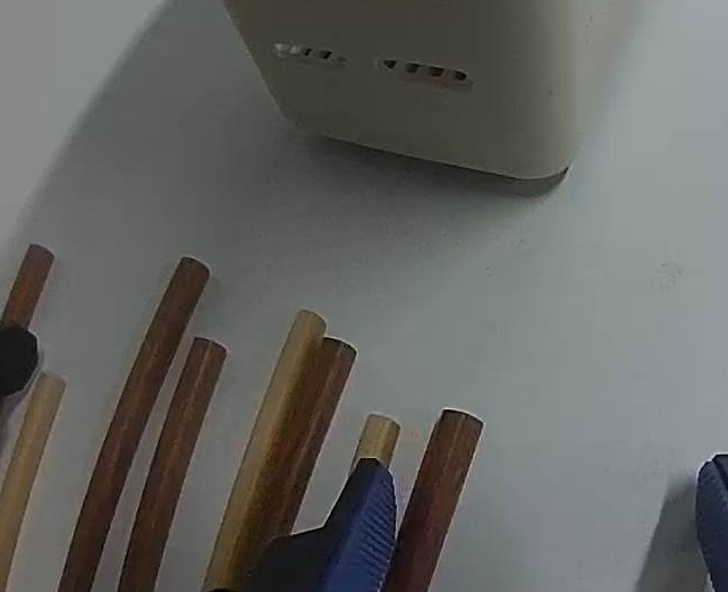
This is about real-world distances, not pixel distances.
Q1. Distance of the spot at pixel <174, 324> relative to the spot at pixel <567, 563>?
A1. 8.9 cm

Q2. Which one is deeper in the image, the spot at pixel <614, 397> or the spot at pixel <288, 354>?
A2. The spot at pixel <288, 354>

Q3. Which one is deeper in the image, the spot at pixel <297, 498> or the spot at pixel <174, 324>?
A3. The spot at pixel <174, 324>

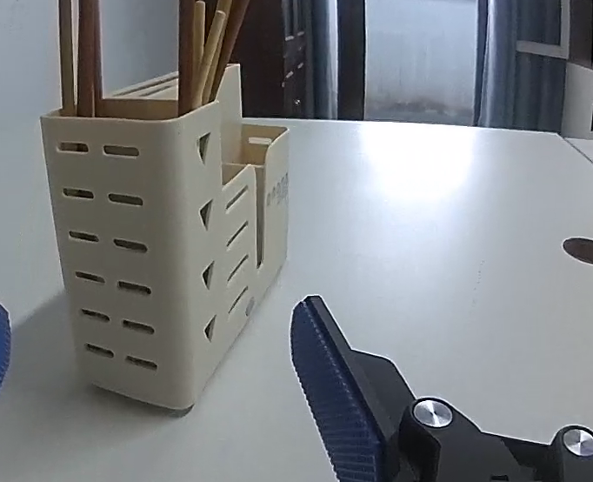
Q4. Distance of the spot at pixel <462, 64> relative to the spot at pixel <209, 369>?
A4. 329.3 cm

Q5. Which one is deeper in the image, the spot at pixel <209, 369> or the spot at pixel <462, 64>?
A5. The spot at pixel <462, 64>

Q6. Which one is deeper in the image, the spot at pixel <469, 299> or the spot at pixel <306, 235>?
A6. The spot at pixel <306, 235>

